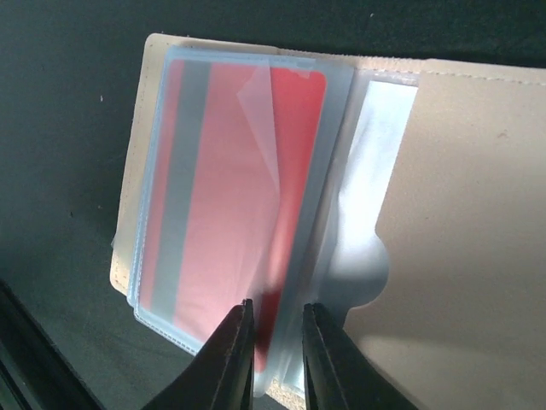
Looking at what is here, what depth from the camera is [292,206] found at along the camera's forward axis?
87 mm

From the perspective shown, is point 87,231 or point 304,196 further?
point 87,231

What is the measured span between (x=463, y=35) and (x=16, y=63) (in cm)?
23.1

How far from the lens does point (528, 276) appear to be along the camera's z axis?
0.069 metres

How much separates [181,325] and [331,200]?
6.6 cm

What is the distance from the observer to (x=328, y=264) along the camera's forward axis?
0.295ft

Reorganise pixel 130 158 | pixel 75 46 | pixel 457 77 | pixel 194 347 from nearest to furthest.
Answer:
1. pixel 457 77
2. pixel 194 347
3. pixel 130 158
4. pixel 75 46

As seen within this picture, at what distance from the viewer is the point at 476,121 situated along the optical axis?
2.85 inches

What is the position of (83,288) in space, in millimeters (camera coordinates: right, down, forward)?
(-93, 41, 165)

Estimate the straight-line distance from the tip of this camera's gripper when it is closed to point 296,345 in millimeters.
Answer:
9

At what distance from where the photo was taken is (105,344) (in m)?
0.157

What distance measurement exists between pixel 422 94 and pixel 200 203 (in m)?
0.068

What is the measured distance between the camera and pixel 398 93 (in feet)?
0.260

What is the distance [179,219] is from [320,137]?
53 mm

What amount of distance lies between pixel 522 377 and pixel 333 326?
41mm

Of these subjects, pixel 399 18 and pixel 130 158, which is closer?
pixel 399 18

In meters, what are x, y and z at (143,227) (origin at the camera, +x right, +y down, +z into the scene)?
(-0.045, 0.008, 0.120)

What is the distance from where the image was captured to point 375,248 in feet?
0.275

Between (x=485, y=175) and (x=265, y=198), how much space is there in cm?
5.2

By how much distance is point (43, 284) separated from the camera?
7.40 inches

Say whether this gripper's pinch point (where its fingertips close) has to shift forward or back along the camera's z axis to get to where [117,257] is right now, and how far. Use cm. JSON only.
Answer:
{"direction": "forward", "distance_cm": 5.1}

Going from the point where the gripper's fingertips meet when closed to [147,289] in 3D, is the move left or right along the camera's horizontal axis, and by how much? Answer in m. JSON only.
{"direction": "left", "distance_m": 0.047}

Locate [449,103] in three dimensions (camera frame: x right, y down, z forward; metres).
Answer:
(0.041, -0.023, 0.075)

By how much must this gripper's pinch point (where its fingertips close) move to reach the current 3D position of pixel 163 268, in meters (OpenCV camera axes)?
(-0.039, -0.012, 0.019)

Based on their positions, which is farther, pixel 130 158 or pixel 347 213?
pixel 130 158

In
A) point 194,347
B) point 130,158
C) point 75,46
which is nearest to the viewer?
point 194,347

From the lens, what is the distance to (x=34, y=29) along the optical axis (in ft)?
0.596
